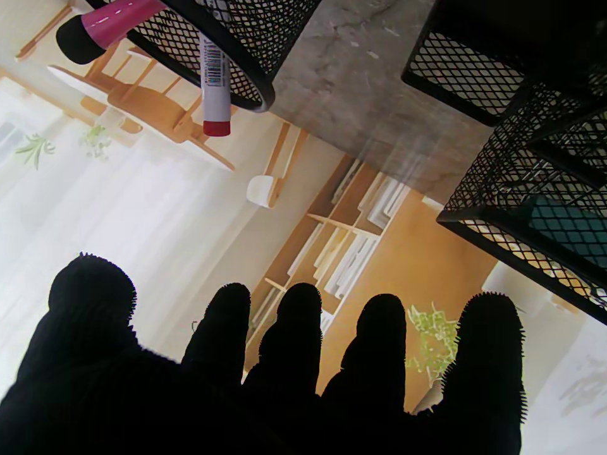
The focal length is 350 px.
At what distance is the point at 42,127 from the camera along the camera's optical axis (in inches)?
21.73

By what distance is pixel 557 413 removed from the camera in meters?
0.46

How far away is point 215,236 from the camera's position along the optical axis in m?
0.49

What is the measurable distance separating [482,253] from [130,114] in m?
0.57

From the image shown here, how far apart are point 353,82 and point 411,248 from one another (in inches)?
10.66

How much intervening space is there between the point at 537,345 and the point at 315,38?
473 mm

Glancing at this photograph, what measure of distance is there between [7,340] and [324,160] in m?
0.53

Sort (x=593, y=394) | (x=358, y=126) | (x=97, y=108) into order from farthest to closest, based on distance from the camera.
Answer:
(x=97, y=108)
(x=593, y=394)
(x=358, y=126)

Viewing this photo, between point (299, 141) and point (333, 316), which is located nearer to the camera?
point (333, 316)

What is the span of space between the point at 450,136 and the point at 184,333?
39.6 cm

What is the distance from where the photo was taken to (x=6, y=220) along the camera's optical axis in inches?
19.61

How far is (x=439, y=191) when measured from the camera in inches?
18.05

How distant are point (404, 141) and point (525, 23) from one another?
8.06 inches

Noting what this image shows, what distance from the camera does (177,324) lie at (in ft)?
1.52

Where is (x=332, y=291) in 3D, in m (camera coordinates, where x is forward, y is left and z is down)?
(0.480, -0.039, 0.088)

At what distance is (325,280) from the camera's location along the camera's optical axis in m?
0.48

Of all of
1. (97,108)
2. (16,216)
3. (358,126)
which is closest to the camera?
(358,126)

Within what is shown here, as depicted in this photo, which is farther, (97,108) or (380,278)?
(97,108)

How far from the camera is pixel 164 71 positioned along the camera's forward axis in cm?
57.2

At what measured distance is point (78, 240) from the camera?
48.9 cm

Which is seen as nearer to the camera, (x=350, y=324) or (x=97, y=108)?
(x=350, y=324)

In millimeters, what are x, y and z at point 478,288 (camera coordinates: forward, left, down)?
(494, -240, 84)

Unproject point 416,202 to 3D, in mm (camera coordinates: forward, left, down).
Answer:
(516, -162, -36)
